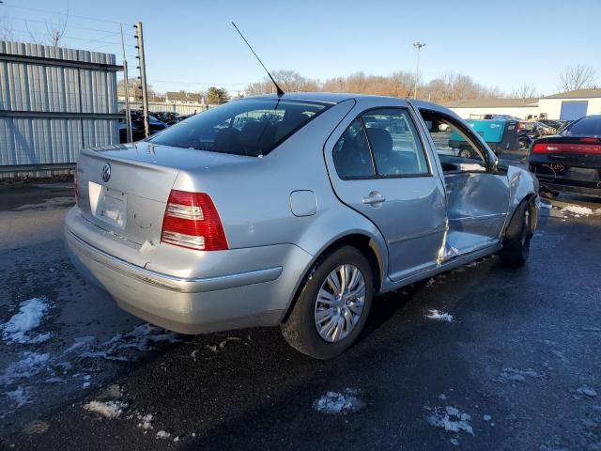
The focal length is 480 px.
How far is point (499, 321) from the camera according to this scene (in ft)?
12.6

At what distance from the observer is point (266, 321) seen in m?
2.74

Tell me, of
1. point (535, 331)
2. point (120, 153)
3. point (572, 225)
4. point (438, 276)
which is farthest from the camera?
point (572, 225)

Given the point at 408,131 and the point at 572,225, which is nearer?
the point at 408,131

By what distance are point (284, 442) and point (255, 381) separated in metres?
0.56

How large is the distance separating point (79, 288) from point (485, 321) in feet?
11.1

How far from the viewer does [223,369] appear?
9.80 ft

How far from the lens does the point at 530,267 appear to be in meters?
5.34

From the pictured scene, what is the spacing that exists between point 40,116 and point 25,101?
371 millimetres

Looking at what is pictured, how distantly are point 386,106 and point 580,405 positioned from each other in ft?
7.45

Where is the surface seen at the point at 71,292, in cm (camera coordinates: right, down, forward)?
(-193, 57, 408)

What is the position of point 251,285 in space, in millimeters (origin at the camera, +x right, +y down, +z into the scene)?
(-261, 315, 2559)

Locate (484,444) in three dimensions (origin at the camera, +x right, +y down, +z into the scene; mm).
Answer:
(895, 1069, 2359)

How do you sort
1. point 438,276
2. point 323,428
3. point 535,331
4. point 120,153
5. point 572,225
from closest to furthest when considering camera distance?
point 323,428
point 120,153
point 535,331
point 438,276
point 572,225

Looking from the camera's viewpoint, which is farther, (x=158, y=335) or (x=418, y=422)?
(x=158, y=335)

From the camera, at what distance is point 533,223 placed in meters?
5.52

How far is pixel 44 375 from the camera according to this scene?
2.83 meters

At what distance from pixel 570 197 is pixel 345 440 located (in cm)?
999

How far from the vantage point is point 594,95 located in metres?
67.4

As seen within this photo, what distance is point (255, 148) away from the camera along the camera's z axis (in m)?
2.89

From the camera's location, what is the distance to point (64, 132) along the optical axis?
34.2 ft

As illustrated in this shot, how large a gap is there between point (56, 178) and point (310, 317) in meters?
9.34
